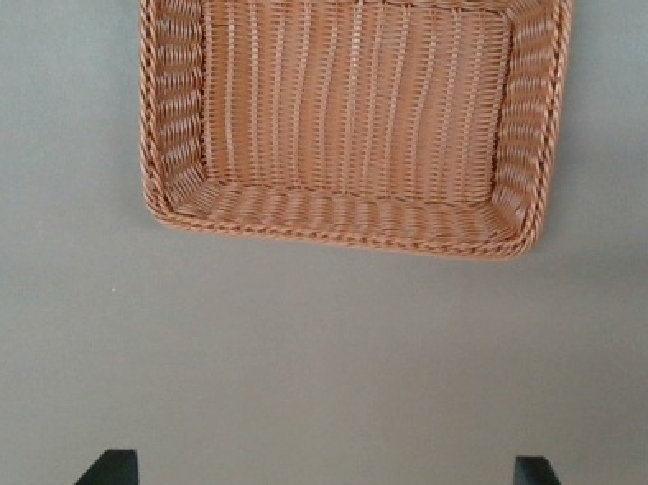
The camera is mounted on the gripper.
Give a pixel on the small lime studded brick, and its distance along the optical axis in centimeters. There isn't a small lime studded brick in this view.
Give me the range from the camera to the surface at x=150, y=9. 53 cm or so.
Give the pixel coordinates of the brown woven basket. x=173, y=96
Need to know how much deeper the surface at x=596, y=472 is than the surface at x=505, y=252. Around 10 cm deeper.
